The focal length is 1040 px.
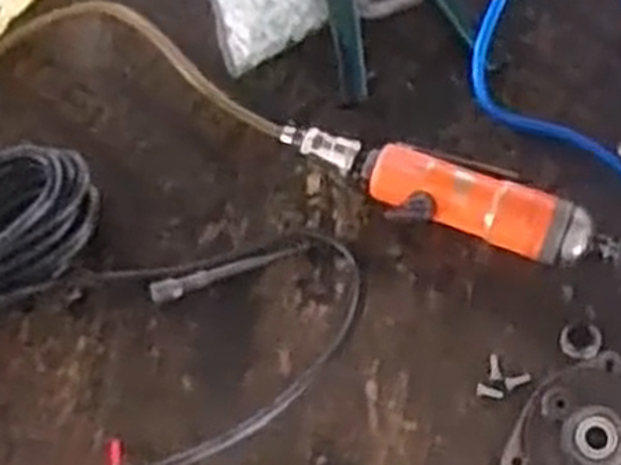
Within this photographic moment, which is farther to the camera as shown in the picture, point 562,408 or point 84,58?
point 84,58

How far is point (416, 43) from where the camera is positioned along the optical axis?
716 millimetres

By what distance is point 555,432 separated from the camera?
60.5 cm

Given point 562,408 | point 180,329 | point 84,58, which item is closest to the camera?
point 562,408

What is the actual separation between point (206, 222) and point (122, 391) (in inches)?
4.60

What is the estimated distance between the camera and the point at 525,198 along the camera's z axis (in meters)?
0.625

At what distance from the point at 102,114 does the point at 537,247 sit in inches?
12.28

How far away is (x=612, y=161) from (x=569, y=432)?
0.618 feet

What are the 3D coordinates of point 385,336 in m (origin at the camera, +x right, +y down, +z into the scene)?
(0.047, 0.064, 0.642)

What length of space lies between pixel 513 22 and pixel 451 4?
0.046m

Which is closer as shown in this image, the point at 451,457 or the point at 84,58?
the point at 451,457

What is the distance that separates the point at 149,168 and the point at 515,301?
0.259 meters

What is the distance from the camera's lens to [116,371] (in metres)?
0.662

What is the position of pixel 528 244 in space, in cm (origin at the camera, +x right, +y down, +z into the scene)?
(13.3, 0.8, 62.3)

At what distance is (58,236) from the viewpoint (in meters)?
0.660

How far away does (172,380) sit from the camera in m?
0.656

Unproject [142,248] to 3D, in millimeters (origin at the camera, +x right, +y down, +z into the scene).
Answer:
(-104, 10, 688)

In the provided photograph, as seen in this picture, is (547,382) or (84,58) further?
(84,58)

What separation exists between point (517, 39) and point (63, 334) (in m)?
0.354

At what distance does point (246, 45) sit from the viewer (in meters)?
0.722

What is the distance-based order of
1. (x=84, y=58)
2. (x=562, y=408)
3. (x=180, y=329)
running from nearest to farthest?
(x=562, y=408), (x=180, y=329), (x=84, y=58)

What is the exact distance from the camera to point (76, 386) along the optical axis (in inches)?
25.81

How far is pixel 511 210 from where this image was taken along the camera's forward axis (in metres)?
0.626
